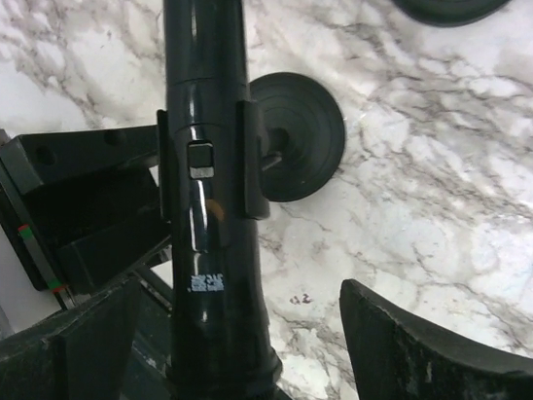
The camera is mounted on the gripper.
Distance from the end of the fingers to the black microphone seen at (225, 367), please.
3.1cm.

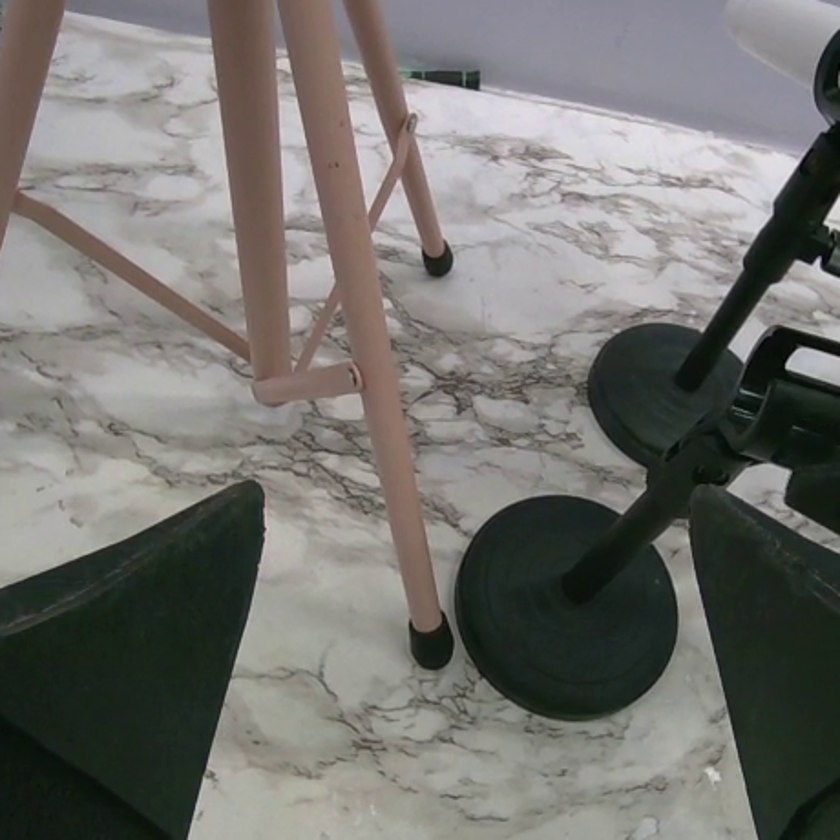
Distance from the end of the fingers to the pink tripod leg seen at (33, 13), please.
19.2cm.

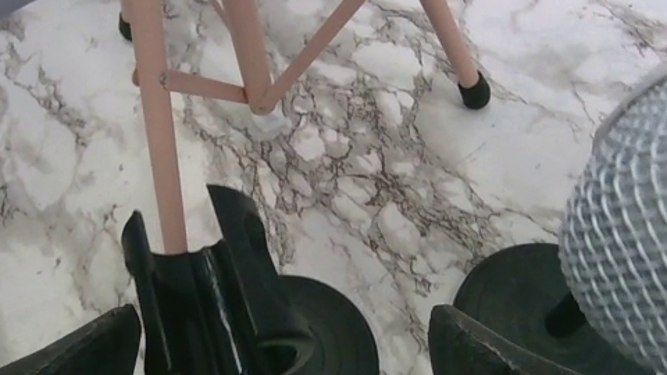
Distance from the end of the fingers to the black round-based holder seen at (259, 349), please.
1.4cm.

